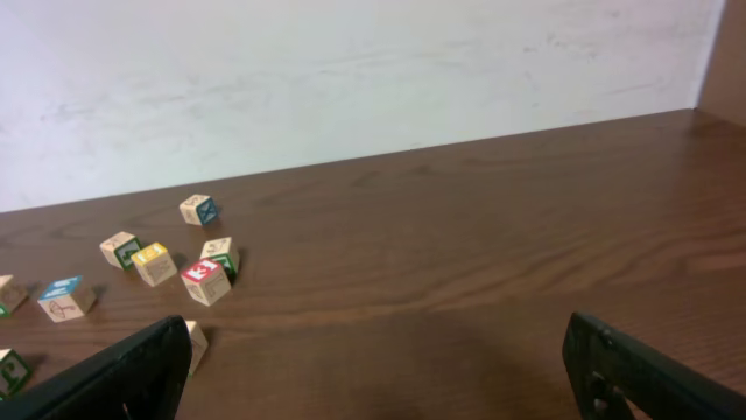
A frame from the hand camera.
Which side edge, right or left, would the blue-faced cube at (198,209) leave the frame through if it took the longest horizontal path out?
Right.
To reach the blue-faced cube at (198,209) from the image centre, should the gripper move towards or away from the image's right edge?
Away from.
